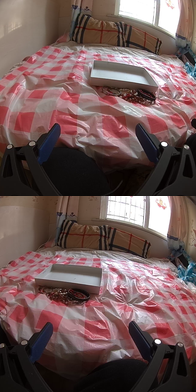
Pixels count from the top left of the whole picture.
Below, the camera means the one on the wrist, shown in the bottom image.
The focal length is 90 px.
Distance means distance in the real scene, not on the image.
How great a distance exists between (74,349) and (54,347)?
40 mm

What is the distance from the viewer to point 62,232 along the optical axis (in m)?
0.91

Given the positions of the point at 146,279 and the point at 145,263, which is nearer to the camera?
the point at 146,279

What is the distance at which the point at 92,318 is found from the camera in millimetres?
227

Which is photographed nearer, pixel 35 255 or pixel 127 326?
pixel 127 326

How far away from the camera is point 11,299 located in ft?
0.73

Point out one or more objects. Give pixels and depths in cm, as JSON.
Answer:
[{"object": "plaid pillow", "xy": [102, 237], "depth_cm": 95.1}, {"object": "red-and-white checked plastic sheet", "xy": [135, 301], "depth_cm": 32.9}, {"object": "shallow white box", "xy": [69, 278], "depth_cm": 42.3}]

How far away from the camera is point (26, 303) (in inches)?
8.36

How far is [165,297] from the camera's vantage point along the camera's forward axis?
35.8 centimetres

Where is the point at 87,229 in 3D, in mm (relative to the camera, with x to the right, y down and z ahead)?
(-111, -784, 917)

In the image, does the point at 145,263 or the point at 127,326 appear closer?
the point at 127,326

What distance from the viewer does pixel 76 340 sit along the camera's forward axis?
0.538 ft

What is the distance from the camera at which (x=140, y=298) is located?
0.33 m

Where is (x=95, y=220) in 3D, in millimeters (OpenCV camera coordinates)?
(-10, -992, 958)

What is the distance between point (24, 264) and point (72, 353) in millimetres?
750

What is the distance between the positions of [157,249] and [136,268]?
82.2 cm

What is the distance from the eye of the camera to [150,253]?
3.552ft

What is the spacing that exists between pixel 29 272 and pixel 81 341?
504mm
